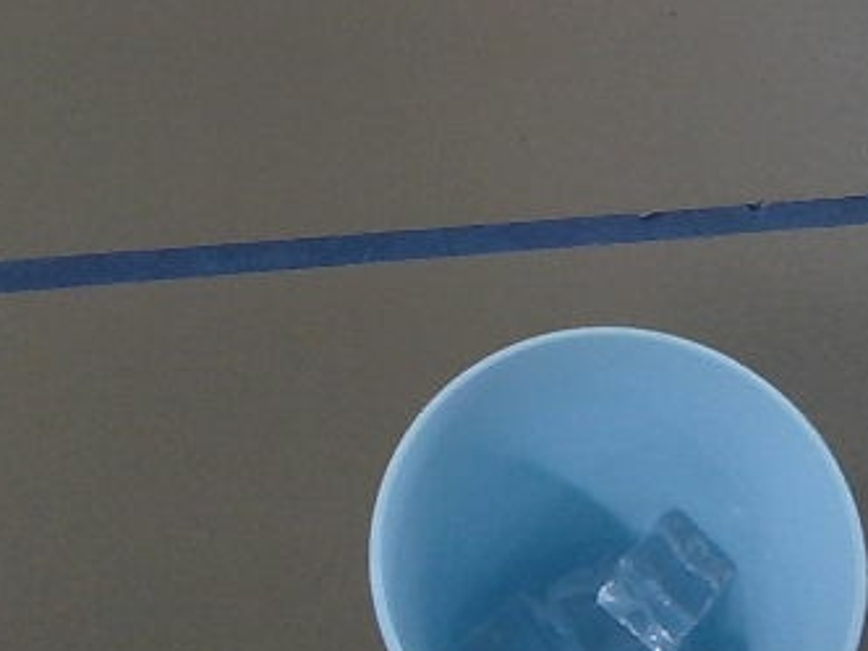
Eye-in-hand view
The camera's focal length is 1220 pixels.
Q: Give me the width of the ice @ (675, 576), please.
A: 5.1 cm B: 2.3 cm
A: B
